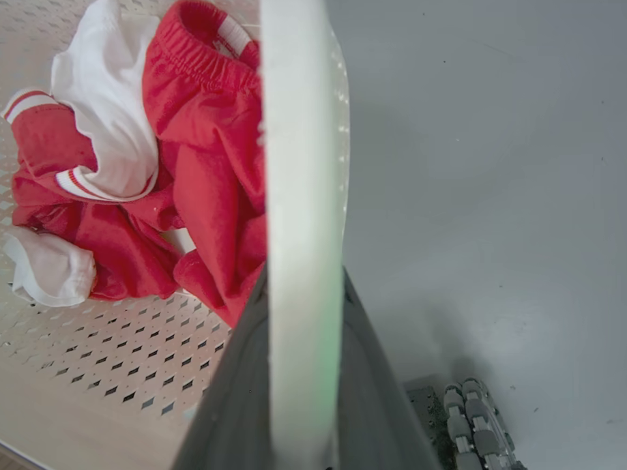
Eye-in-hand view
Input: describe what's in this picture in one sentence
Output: A wrist camera view of red and white clothes in a pale perforated basket on a plain grey surface, with dark gripper parts at the bottom and a blurry pale rim up the middle.
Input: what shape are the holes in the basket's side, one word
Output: Diamond
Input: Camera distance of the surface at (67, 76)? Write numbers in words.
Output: Two hundred two millimetres
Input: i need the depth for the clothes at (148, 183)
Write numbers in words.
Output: Two hundred twenty-two millimetres
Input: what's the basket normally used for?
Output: holding or carrying laundry
